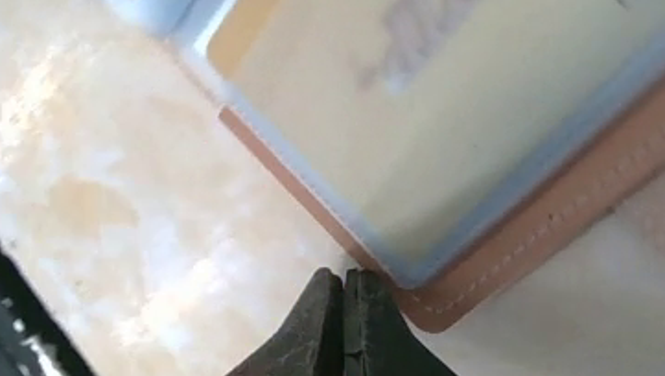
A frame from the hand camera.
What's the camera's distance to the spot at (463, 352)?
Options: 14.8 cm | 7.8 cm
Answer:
14.8 cm
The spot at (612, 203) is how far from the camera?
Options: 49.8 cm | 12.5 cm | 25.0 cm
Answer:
12.5 cm
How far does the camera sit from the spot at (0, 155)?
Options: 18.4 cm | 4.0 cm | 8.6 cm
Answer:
18.4 cm
